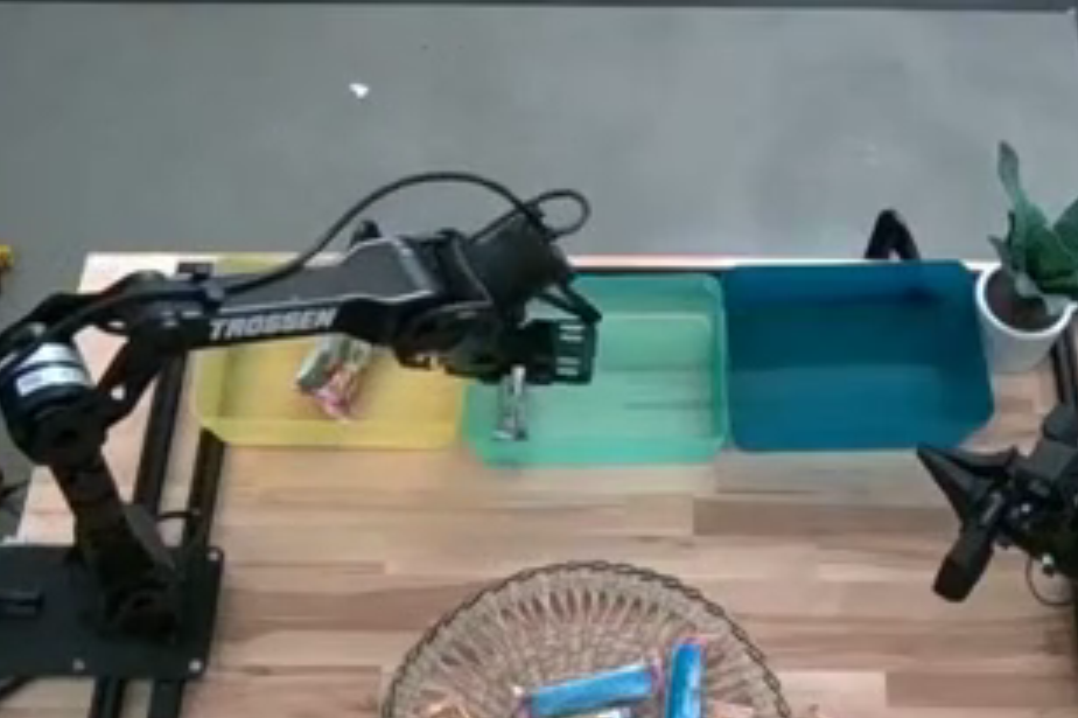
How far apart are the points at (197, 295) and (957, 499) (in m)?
0.61
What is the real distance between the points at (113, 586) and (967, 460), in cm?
70.6
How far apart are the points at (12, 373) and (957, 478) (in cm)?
69.9
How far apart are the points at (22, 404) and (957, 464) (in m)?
0.70
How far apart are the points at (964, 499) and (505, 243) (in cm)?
43.4
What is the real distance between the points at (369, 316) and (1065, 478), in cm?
53.3
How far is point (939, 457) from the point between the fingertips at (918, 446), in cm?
2.2
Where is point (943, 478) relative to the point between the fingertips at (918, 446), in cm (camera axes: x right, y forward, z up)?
1.7, -1.5, -2.7
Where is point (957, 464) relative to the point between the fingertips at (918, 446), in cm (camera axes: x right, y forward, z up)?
2.9, -1.4, -1.5
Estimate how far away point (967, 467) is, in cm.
93.6
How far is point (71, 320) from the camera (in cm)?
73.1
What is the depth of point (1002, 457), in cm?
91.7
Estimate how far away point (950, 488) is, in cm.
94.1
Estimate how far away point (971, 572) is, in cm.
86.5
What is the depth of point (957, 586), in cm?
88.5
